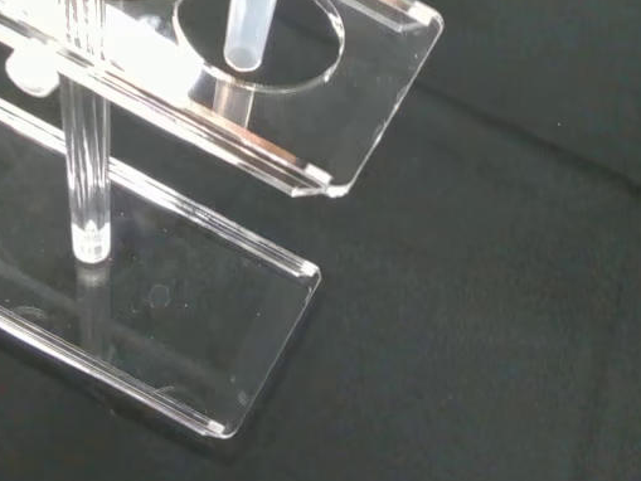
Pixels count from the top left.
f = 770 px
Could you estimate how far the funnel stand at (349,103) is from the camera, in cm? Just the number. 20.0
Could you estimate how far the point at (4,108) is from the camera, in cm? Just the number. 39.4
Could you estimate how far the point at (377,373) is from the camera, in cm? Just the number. 37.0
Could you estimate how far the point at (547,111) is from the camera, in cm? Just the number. 48.6
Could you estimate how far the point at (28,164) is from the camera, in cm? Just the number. 38.1
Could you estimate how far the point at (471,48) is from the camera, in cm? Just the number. 49.9
